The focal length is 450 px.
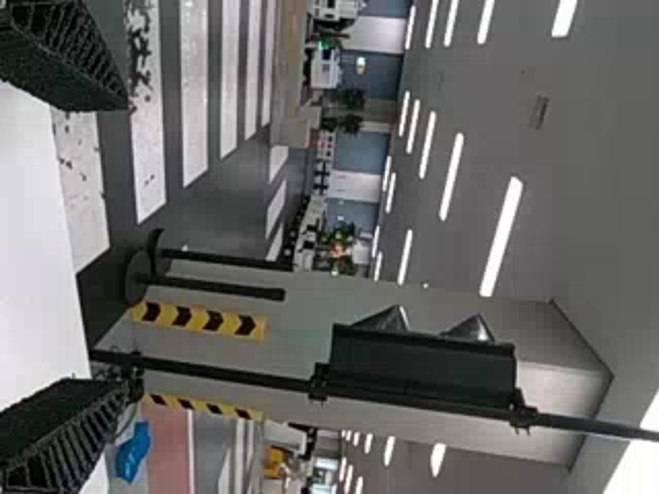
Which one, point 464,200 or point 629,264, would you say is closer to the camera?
point 629,264

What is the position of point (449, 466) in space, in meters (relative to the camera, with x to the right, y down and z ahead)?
(1.245, 2.297, 4.754)

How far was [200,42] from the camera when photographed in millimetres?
3112

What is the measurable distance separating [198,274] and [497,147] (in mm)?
3359

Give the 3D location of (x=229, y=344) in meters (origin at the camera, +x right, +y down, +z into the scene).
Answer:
(-0.592, 0.576, 2.590)

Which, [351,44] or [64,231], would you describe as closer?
[64,231]

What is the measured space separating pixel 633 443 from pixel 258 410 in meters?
1.959

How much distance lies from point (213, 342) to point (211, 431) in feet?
9.673

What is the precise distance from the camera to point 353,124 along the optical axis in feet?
45.949

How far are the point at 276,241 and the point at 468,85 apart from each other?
170.93 inches

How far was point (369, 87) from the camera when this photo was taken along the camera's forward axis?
13.746 meters

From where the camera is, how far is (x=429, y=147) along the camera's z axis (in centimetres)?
828.6

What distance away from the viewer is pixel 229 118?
13.631 ft

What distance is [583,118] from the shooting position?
3132mm

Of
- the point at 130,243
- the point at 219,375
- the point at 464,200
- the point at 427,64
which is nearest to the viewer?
the point at 219,375

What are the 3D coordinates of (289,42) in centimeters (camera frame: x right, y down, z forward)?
(-60.1, -300.6, 648.1)

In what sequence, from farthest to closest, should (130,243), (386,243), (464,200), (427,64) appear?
(386,243) → (427,64) → (464,200) → (130,243)

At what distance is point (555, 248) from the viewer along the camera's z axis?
3.297 m

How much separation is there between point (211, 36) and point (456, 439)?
3276mm

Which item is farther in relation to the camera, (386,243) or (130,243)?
(386,243)

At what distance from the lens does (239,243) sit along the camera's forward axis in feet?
17.353

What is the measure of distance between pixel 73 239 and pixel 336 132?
42.459 ft

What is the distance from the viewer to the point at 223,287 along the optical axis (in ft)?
8.045
